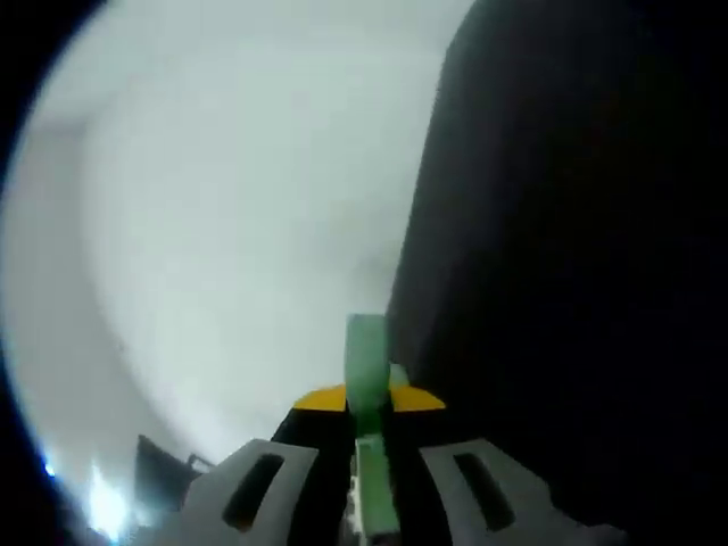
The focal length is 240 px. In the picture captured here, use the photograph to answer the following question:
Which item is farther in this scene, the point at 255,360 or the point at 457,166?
the point at 255,360

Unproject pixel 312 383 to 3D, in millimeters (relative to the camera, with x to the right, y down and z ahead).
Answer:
(-187, 374, 748)

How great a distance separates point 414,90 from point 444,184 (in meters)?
0.315

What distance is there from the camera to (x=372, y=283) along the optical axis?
58.2cm

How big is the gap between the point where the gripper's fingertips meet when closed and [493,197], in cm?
12.5

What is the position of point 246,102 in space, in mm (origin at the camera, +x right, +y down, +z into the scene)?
(-283, -401, 405)

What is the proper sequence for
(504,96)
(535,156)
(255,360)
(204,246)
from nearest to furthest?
(535,156), (504,96), (204,246), (255,360)

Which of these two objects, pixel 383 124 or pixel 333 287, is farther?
pixel 333 287

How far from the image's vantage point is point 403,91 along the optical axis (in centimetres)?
39.4

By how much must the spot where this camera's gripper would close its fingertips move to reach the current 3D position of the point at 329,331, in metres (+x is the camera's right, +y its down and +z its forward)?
(-0.116, 0.103, 0.522)

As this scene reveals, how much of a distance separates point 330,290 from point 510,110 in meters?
0.543

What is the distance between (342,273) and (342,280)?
1.8 cm

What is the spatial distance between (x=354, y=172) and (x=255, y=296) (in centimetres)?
42.0

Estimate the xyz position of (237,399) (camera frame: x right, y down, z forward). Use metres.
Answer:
(-0.575, 0.556, 0.849)

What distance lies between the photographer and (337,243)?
54.6cm

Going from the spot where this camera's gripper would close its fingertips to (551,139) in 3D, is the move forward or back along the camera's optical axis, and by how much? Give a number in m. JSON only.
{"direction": "back", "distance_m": 0.056}

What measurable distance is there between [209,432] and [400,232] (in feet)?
5.702

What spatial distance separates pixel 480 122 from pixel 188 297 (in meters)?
0.869

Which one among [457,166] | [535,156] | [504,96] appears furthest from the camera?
[457,166]

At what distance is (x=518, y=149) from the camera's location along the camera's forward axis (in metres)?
0.101

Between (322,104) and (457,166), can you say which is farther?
(322,104)

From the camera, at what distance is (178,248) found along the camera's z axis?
57.1 cm

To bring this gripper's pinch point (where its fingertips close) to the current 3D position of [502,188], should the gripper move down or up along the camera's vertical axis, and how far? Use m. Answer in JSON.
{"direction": "up", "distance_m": 0.107}

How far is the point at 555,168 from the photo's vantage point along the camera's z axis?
0.072 metres

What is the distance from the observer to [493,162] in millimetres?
133

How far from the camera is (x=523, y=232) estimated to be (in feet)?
0.335

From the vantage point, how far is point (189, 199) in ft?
1.668
